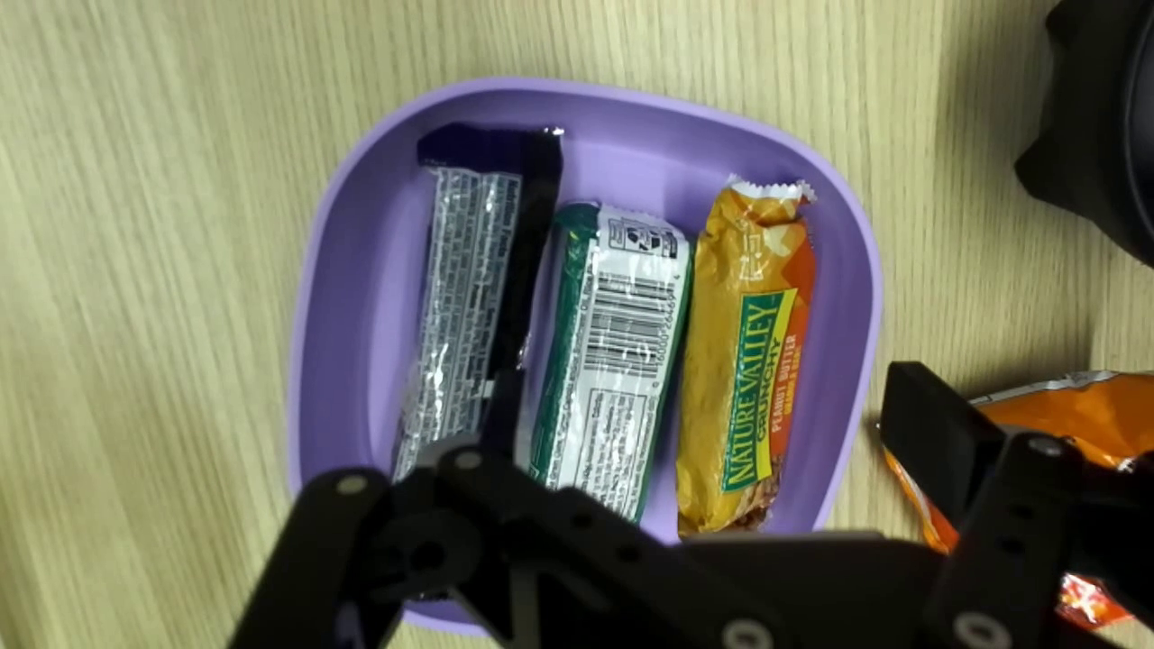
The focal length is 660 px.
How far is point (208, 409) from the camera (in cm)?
22.7
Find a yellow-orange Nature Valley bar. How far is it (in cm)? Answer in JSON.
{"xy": [738, 388], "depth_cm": 20.4}
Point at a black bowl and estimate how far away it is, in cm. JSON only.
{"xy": [1095, 118], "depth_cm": 18.7}
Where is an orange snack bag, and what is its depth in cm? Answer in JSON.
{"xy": [1072, 410], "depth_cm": 23.3}
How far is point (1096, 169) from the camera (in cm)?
19.2
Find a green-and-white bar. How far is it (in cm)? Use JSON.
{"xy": [621, 351], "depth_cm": 20.8}
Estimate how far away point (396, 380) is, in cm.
23.0
